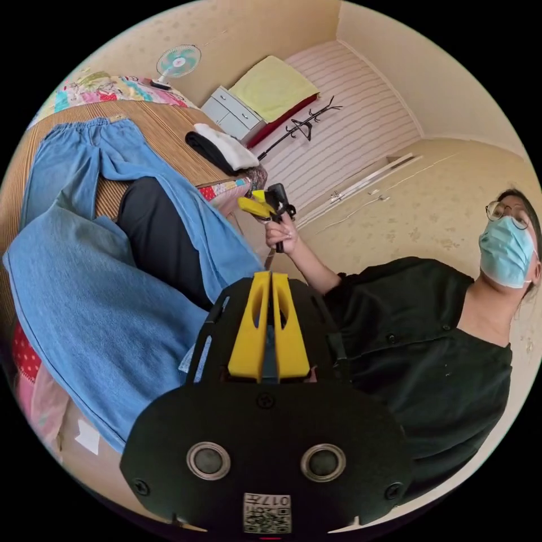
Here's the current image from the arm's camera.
depth of the spot at pixel 238,172
[cm] Return JSON.
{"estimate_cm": 107.9}
Give me the depth of the spot at pixel 406,188. [cm] Return JSON.
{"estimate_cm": 121.4}
Give an estimate of the distance between the spot at pixel 396,225 and the spot at pixel 406,188. [cm] Return JSON.
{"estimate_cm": 71.4}
distance camera the spot at pixel 361,372
[cm] Return JSON.
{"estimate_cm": 26.8}
Which of these two is further from the camera: the spot at pixel 184,152, the spot at pixel 396,225? Return JSON.
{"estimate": "spot at pixel 396,225"}
how far between the spot at pixel 302,204 and the spot at pixel 184,152
[cm] Return JSON.
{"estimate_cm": 326.2}
